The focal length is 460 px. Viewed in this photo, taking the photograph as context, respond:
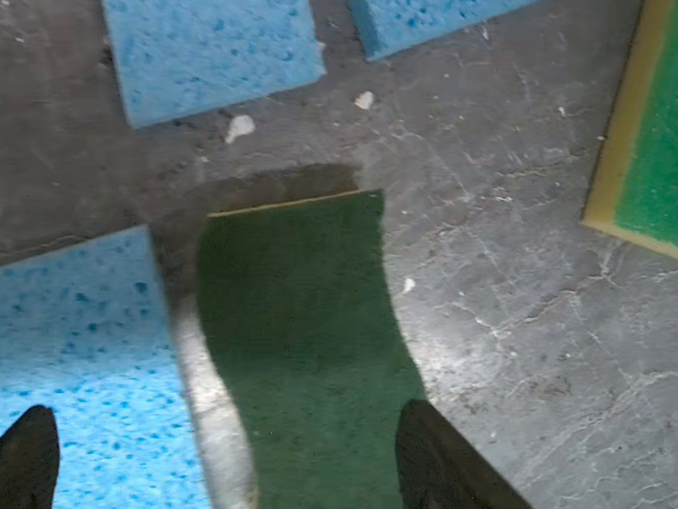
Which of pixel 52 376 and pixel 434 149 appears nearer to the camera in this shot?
pixel 52 376

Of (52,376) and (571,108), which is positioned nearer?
(52,376)

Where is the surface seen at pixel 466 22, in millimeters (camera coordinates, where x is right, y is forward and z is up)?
(48, 183, 84)

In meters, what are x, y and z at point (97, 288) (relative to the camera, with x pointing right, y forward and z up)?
(-0.086, 0.153, -0.012)

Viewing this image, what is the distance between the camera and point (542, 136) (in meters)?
0.21

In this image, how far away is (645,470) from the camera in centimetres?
24.2

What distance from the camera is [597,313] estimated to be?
0.23 m

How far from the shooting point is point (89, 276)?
0.15 metres

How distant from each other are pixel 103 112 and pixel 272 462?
13.3 cm

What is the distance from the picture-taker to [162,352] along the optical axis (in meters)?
0.16

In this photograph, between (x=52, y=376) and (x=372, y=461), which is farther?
(x=372, y=461)

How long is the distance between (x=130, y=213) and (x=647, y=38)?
0.716 feet

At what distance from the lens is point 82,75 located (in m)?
0.15

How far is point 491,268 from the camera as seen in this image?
0.697ft

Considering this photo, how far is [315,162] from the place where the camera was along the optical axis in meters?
0.19

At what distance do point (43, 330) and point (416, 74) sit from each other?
0.17 meters

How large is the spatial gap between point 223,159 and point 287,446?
0.10 meters
